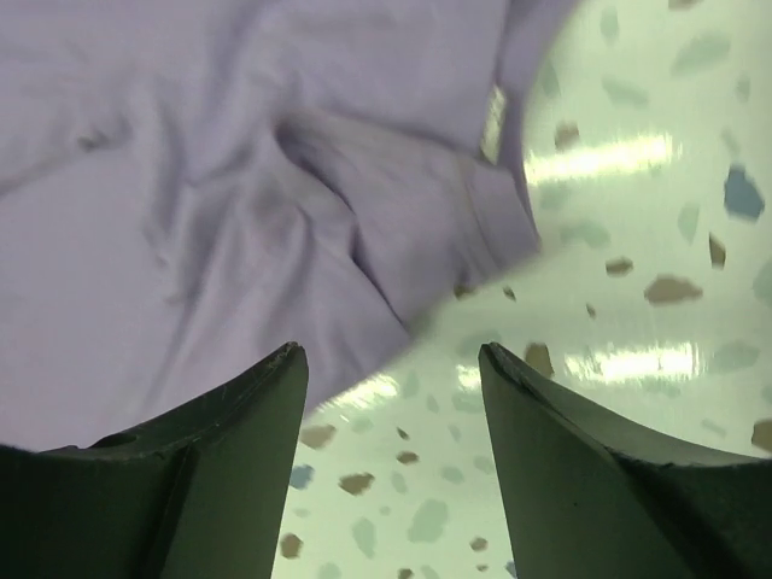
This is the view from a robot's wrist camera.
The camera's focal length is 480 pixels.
In the gripper's forward direction, the gap from the tips to the lavender cloth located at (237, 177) measures ten centimetres.
The side of the gripper that the lavender cloth is on is the left.
